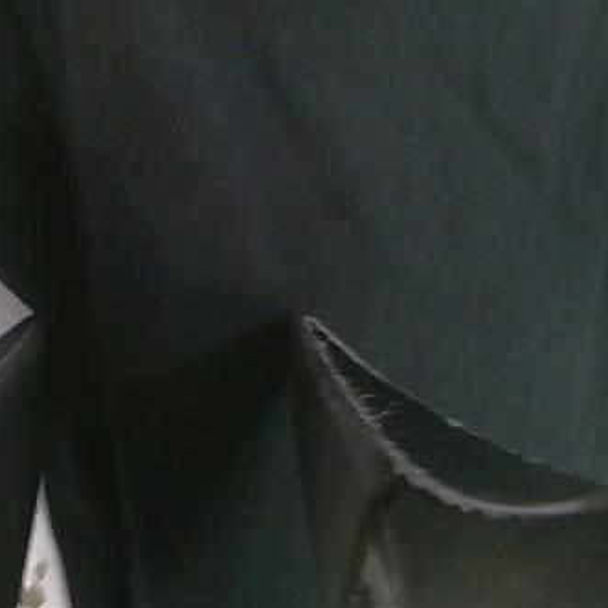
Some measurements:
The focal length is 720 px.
(1) If the gripper were to line up with the black cloth near 278,41, would it shift left or right?
Solution: right
(2) Tell me the along-axis distance from the gripper's tips to the black cloth near 278,41. (Unit: inches) A rough figure will do.
Solution: 2
